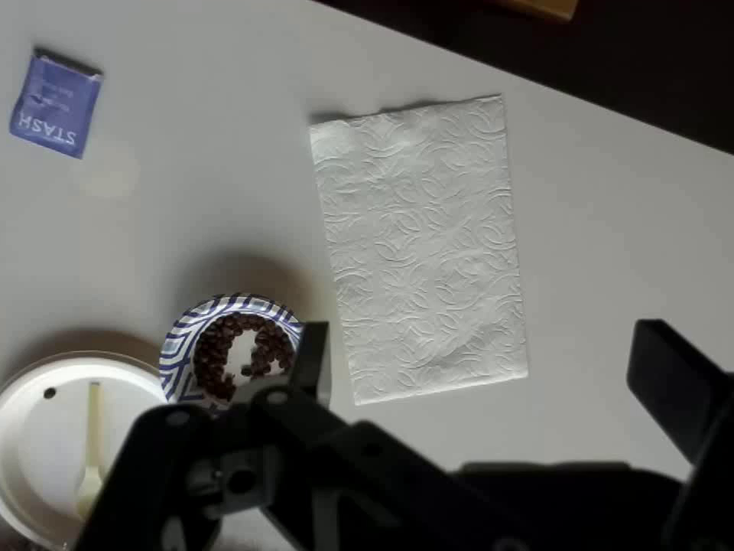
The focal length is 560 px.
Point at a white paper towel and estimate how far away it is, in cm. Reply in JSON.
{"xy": [423, 252], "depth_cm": 54.7}
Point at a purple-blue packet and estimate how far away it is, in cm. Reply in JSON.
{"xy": [56, 108], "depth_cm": 49.2}
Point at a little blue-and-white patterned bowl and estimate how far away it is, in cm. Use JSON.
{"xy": [181, 353], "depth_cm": 52.7}
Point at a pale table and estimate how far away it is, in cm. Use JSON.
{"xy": [189, 92], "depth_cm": 50.4}
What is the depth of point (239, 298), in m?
0.513
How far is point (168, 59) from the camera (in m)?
0.497
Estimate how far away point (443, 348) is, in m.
0.569
